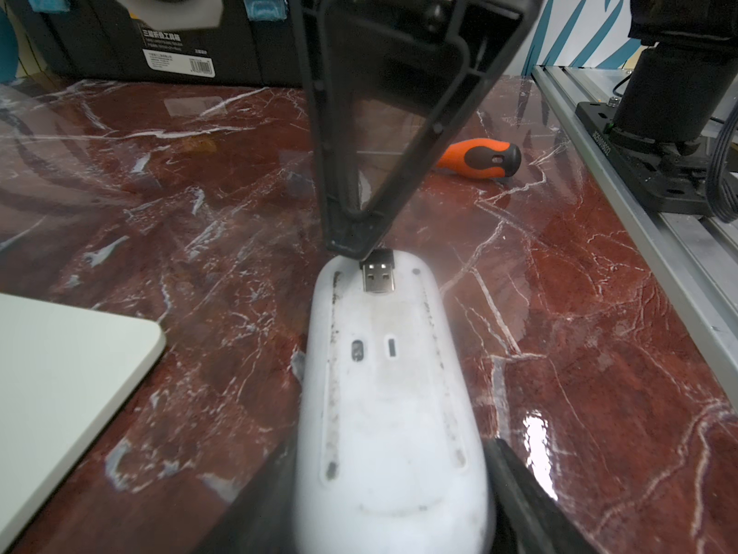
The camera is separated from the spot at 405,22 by 3.2 in.
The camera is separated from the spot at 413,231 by 7.6 in.
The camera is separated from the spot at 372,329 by 4.3 in.
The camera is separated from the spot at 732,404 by 4.3 in.
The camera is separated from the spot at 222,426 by 4.6 in.
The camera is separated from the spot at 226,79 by 16.4 in.
